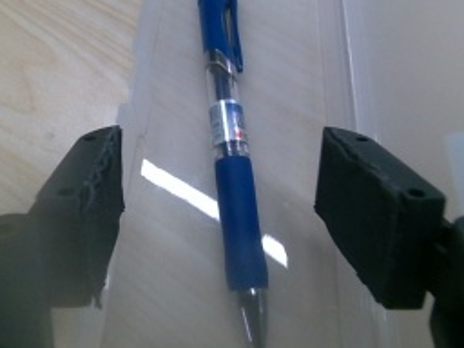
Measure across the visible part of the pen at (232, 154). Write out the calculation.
Physical size ≈ 1.1 cm
Edge pixels: (214, 156), (248, 153)
Apparent size = √((248 - 214)² + (156 - 153)²) = 34 px
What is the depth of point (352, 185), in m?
0.082
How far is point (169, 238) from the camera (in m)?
0.124
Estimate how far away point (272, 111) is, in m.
0.143
